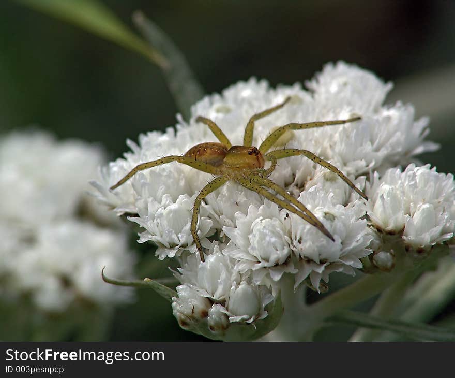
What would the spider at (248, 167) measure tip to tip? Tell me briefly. I'd guess 30 mm.
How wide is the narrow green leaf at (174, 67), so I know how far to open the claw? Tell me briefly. I'd estimate 4 mm.
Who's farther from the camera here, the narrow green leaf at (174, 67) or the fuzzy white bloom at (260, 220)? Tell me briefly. The narrow green leaf is more distant.
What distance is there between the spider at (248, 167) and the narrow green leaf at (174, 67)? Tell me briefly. 35 mm
